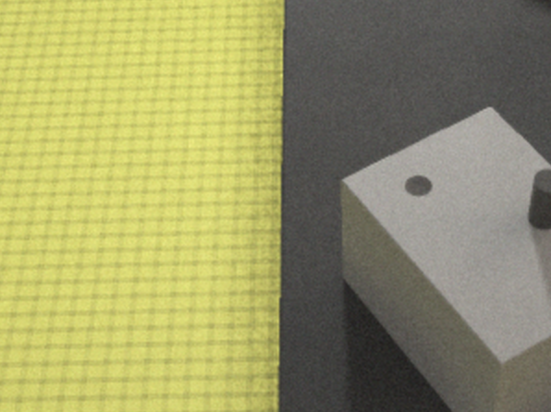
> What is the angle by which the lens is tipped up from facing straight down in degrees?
41°
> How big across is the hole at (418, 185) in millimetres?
13mm
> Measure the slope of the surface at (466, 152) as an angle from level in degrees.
0°
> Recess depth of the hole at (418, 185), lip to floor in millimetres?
5mm
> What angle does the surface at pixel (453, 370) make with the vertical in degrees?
0°
